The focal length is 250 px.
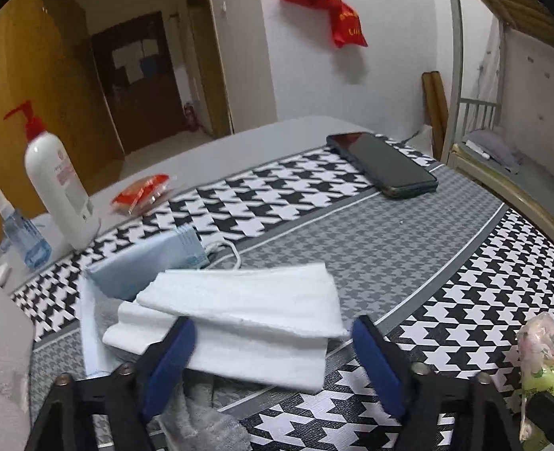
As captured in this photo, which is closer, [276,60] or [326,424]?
[326,424]

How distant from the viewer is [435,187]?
0.233 meters

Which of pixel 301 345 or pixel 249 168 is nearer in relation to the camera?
pixel 301 345

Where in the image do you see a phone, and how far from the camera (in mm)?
(384, 164), 263 mm

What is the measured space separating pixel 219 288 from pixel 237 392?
0.061 m

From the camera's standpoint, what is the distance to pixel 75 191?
21.3 centimetres

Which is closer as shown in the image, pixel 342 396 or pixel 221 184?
pixel 342 396

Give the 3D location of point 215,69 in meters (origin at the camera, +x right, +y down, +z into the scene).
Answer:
(-0.621, -1.647, 2.134)

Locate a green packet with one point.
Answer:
[549, 365]

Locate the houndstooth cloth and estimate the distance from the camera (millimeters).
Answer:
(449, 313), 128 millimeters

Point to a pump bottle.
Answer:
(58, 178)

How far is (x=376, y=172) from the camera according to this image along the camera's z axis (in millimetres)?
250

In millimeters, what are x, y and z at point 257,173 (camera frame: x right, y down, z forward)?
(-24, -64, 296)

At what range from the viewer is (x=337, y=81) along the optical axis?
1230 millimetres

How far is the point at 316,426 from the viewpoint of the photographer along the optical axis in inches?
3.59

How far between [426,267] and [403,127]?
76.72 inches

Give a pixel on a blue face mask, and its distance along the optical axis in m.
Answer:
(143,258), 0.151 m

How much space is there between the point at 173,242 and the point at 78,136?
2107 millimetres

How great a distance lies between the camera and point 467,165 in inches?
36.63

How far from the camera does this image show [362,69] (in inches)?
49.21

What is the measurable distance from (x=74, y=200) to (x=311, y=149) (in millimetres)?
316

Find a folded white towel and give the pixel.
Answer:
[239, 317]

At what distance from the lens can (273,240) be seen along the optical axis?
0.201m
